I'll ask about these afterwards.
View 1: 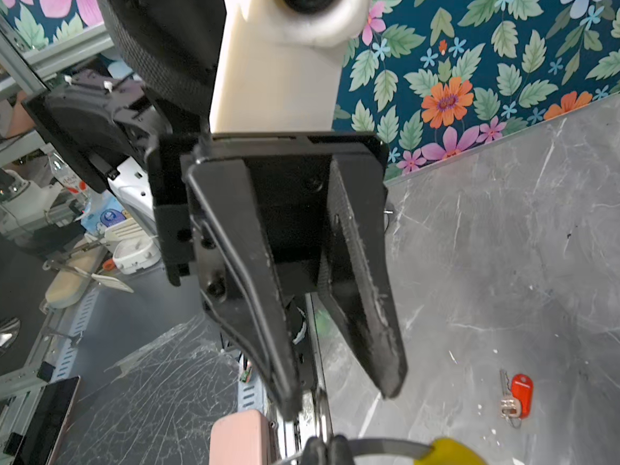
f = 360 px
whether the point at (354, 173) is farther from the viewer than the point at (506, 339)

no

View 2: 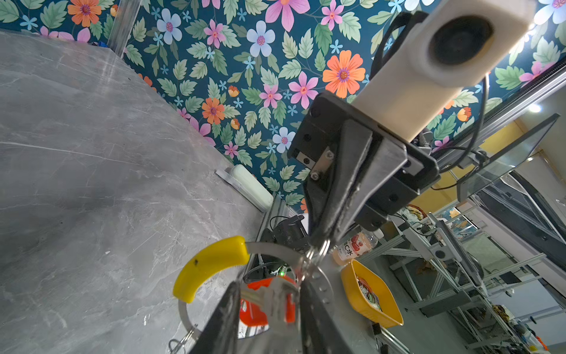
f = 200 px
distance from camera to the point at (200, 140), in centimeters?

66.2 cm

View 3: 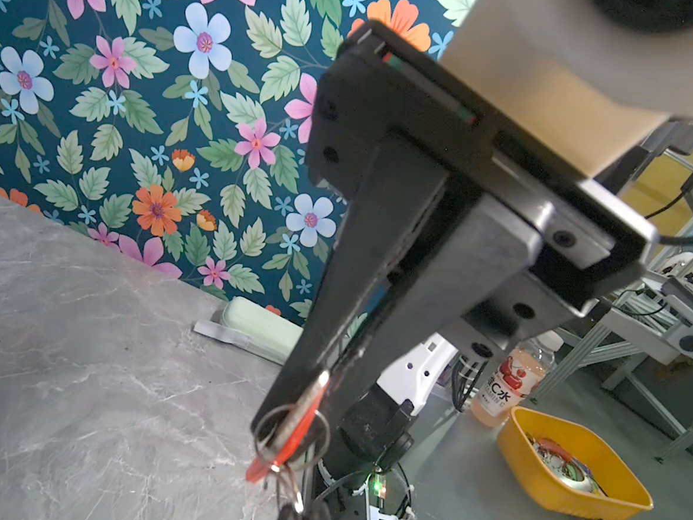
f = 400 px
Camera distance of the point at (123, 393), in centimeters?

43.2 cm

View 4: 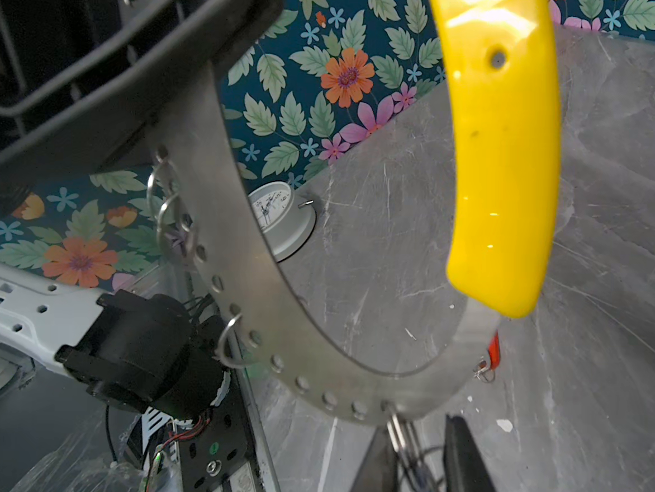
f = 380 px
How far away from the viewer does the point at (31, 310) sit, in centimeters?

37.7 cm

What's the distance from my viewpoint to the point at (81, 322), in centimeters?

38.3 cm

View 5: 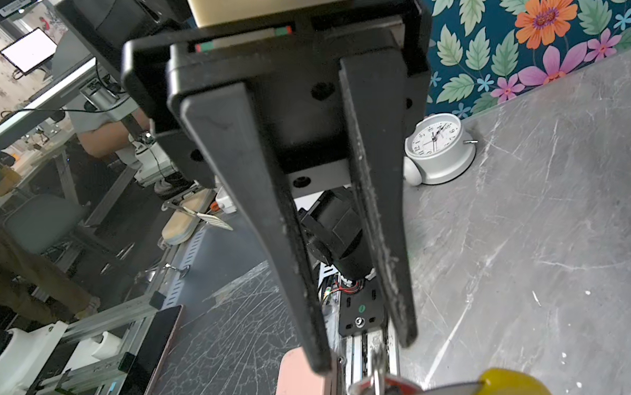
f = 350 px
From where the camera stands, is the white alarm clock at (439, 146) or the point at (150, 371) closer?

the white alarm clock at (439, 146)

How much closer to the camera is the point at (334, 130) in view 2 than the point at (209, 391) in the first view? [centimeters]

37.9 cm

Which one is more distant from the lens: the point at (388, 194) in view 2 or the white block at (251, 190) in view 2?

the white block at (251, 190) in view 2

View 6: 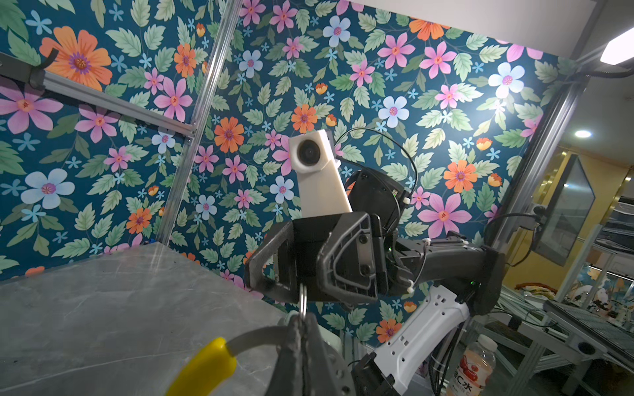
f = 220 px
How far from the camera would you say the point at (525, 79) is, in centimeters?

59.3 cm

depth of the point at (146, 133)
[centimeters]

64.9 cm

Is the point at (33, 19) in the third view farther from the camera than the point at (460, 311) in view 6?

yes

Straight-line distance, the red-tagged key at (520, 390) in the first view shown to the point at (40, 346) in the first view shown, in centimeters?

84.8 cm

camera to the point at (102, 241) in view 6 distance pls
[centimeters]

63.9 cm

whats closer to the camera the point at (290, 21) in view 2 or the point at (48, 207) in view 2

the point at (48, 207) in view 2

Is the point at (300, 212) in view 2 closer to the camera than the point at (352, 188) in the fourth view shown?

no

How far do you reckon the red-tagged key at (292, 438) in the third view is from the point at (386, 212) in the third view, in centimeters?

5.8 cm

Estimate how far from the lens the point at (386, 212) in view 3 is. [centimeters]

10.6 cm

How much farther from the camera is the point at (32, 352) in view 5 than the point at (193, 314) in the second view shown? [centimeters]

50.2 cm

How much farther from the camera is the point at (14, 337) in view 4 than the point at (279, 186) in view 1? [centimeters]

22.5 cm

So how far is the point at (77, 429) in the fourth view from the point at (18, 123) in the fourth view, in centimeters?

56.7 cm

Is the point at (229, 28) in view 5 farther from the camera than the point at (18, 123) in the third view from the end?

yes

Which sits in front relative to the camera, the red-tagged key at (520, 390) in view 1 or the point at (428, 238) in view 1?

the red-tagged key at (520, 390) in view 1

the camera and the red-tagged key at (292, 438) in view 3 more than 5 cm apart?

yes

